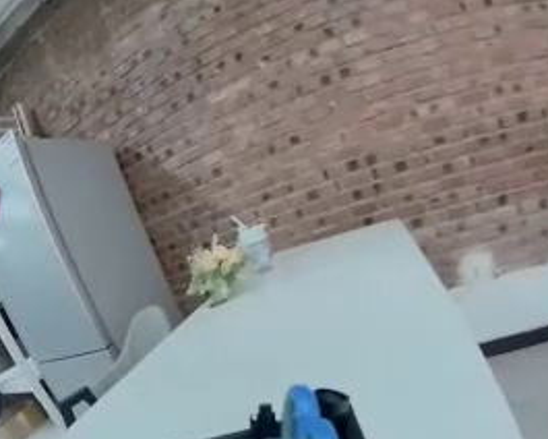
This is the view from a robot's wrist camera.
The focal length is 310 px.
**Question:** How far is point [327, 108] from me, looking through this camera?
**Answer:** 1.26 m, roughly.

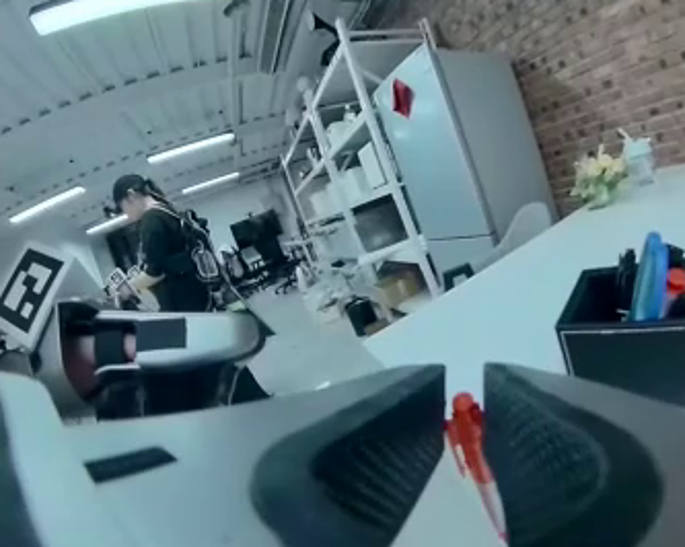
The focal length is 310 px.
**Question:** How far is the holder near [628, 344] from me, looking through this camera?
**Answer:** 0.13 m, roughly.

